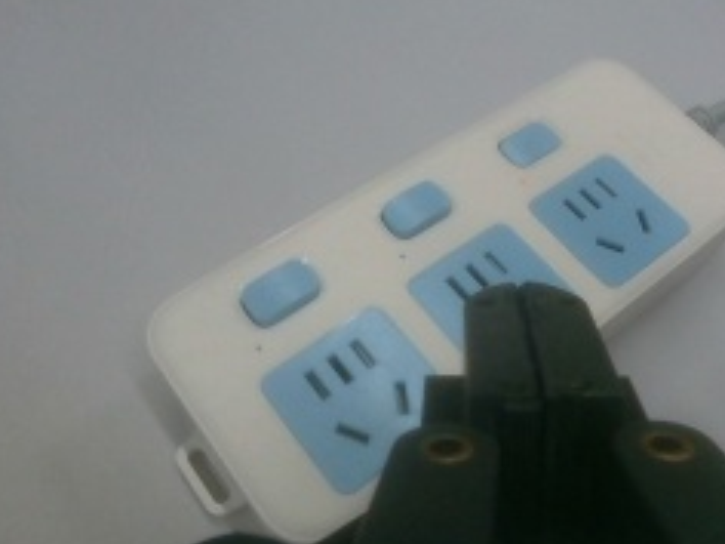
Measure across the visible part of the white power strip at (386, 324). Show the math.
Real span ~ 17.7 cm
Edges: (179, 463), (690, 122)
Apparent span = sqrt((690 - 179)**2 + (463 - 122)**2) = 614 px
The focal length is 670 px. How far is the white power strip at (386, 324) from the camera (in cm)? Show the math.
Depth = focal length * real span / apparent span = 670 * 17.7 / 614 = 19.3 cm
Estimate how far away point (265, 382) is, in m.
0.152
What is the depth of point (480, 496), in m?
0.064
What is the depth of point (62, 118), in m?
0.218
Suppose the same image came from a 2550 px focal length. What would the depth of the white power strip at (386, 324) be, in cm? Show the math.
Depth = focal length * real span / apparent span = 2550 * 17.7 / 614 = 73.5 cm
